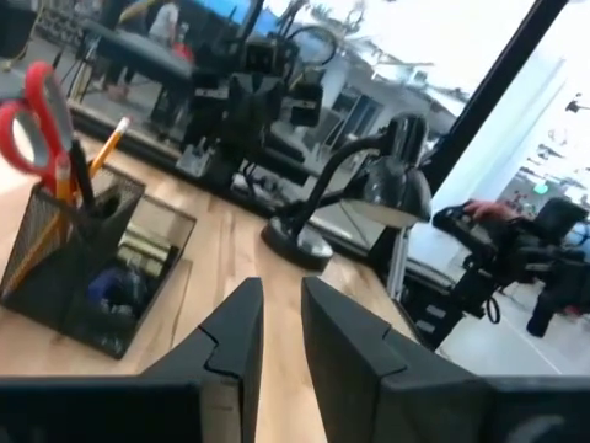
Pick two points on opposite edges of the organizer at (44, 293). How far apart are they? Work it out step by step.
True size ≈ 11.4 cm
Edge pixels: (22, 220), (163, 286)
Apparent size = √((163 - 22)² + (286 - 220)²) = 156 px
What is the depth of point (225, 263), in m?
0.404
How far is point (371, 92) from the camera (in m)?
3.182
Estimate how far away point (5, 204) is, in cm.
31.4
